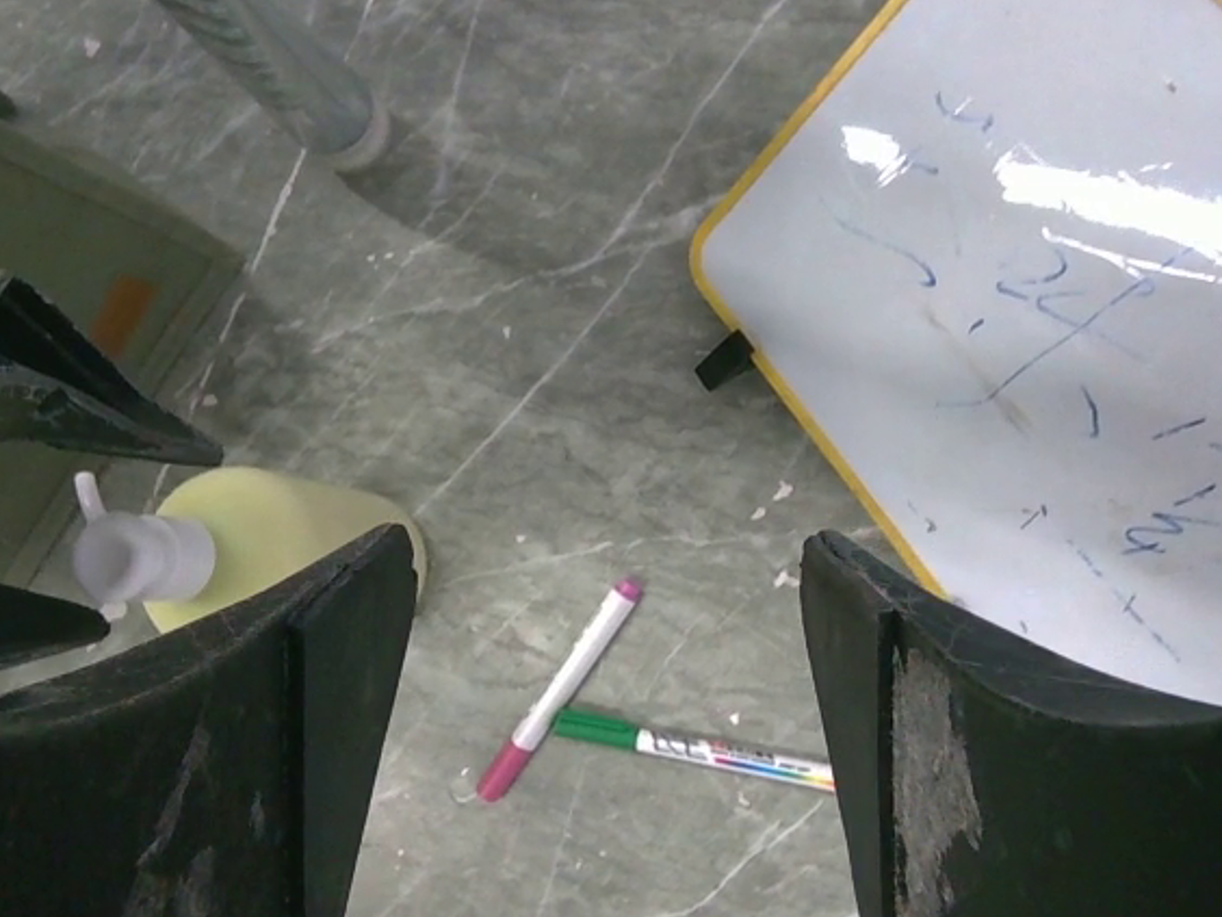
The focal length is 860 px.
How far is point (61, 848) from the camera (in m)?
0.06
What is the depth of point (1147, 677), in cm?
31.6
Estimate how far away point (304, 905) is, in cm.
9.5
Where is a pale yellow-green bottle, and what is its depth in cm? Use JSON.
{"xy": [237, 527], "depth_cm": 31.9}
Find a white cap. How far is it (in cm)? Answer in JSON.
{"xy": [131, 556], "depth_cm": 27.7}
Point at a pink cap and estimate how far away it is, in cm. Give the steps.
Position in the image: (510, 761)
Endpoints: (485, 798), (519, 748)
Apparent size = √((519 − 485)² + (798 − 748)²) = 60 px
True size ≈ 2.9 cm
Depth = focal length × true size ÷ apparent size = 860 × 2.9 ÷ 60 = 41.6 cm
